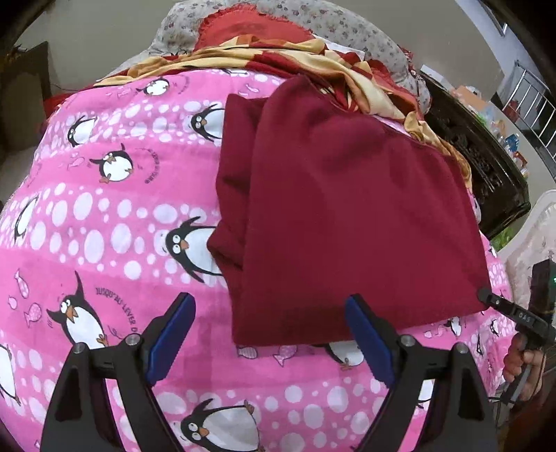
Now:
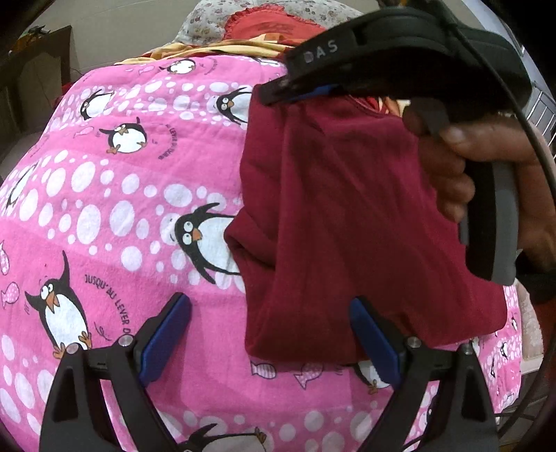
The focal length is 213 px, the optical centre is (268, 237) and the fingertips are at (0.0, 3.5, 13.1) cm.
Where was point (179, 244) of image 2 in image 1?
[170, 254]
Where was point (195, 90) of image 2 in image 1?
[170, 111]
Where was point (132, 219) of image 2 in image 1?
[129, 238]
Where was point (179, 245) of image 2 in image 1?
[170, 255]
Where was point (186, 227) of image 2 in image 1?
[175, 240]
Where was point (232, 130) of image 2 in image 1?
[207, 148]
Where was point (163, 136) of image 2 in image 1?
[146, 161]
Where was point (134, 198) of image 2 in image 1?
[129, 220]
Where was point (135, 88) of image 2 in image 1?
[116, 113]
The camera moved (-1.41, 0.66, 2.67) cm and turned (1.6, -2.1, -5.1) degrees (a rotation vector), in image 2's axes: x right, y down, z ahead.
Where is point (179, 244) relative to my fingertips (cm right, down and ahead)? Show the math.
Same point in image 1: (170, 254)
Lens distortion: small
Without the rotation = (170, 254) rotated by (-1.6, 2.1, 5.1) degrees = (178, 251)
Disparity in y = 251 - 244 = 7 px, too small to triangulate
Estimated depth ~ 11.8 cm
Right of the camera ~ -5.3 cm
Down from the camera ~ 0.4 cm
Offset = (right, down, depth) - fingertips = (-5.3, 0.4, 11.8) - (0.0, 3.5, 13.1) = (-5.3, -3.1, -1.3) cm
Between the fingers? no
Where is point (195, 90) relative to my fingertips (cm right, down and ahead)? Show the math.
Same point in image 1: (170, 111)
Lens distortion: too large to triangulate
Estimated depth ~ 17.2 cm
Right of the camera ~ -7.6 cm
Down from the camera ~ -15.2 cm
Offset = (right, down, depth) - fingertips = (-7.6, -15.2, 17.2) - (0.0, 3.5, 13.1) = (-7.6, -18.7, 4.1) cm
Between the fingers? no
